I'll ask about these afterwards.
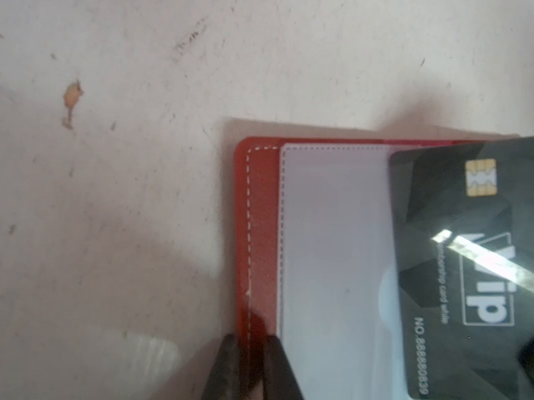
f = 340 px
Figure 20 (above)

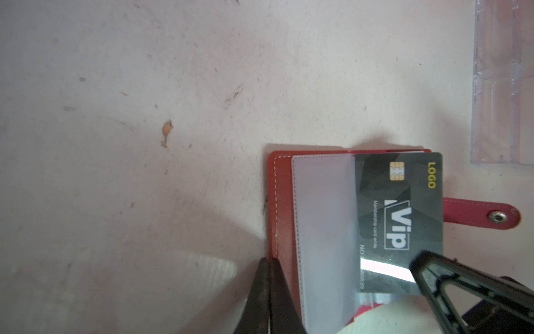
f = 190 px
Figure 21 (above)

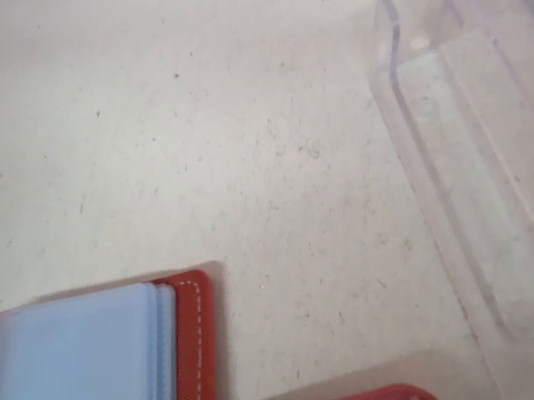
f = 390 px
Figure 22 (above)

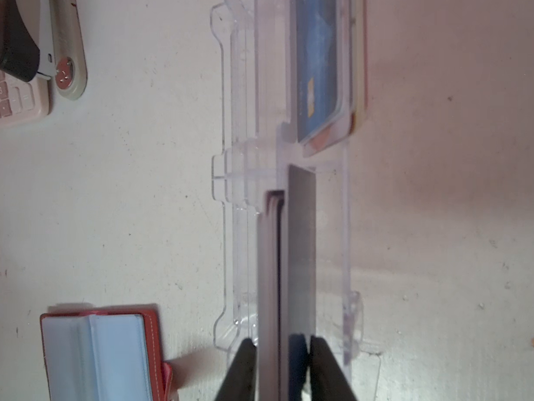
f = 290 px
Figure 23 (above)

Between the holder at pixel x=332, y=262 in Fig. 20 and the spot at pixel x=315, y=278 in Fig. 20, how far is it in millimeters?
8mm
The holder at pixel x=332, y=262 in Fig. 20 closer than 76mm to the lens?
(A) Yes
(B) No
B
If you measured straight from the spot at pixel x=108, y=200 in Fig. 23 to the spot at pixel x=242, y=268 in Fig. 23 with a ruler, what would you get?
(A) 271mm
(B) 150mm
B
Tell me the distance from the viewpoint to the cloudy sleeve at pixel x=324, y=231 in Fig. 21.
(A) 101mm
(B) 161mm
A
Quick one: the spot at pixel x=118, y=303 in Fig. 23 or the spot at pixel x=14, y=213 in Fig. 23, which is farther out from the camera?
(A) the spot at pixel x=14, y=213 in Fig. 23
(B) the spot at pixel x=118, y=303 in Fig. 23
A
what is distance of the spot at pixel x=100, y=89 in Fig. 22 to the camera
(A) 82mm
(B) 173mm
B
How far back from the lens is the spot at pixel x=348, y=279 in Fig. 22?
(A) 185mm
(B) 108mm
B
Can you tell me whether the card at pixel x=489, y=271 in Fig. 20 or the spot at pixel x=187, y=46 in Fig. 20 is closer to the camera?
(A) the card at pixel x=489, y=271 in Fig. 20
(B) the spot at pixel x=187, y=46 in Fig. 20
B
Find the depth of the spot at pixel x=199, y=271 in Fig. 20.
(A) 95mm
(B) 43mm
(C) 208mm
A
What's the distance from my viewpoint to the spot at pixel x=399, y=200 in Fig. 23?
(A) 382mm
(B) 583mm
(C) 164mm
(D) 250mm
C
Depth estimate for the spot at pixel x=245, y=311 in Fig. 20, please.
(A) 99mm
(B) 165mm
A
